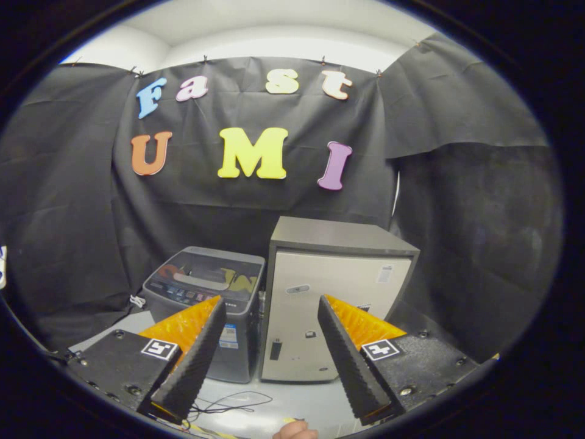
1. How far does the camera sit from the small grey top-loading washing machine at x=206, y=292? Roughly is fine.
56 centimeters
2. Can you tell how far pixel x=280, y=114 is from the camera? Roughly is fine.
92 centimeters
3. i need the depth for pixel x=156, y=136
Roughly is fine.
89 centimeters
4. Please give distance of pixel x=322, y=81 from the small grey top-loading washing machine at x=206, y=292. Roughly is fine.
135 centimeters
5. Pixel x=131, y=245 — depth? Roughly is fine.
100 centimeters
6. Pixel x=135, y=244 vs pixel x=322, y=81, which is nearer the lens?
pixel x=322, y=81
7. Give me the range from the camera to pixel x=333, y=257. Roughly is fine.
44 centimeters
